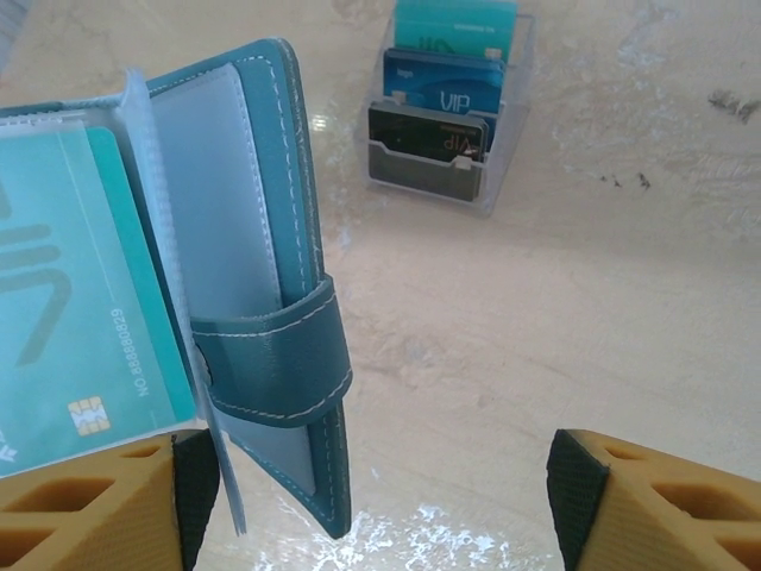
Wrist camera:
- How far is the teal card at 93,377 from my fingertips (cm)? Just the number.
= 8.6
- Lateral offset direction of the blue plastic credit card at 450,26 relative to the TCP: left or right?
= right
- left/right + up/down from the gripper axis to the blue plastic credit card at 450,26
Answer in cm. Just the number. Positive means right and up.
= (4.5, 8.5)
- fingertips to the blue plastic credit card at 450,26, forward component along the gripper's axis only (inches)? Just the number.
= 11.6
